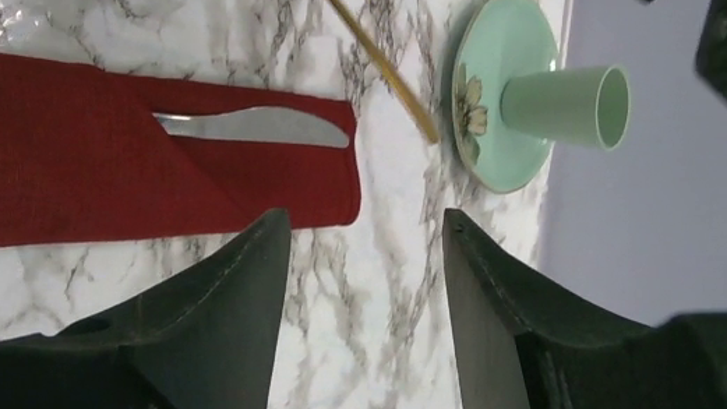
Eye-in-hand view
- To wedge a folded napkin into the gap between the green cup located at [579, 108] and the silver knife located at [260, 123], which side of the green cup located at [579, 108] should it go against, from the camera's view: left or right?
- left
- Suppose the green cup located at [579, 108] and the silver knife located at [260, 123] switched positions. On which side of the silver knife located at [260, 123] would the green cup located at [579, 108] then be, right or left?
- left
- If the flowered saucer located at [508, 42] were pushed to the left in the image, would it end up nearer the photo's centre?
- yes
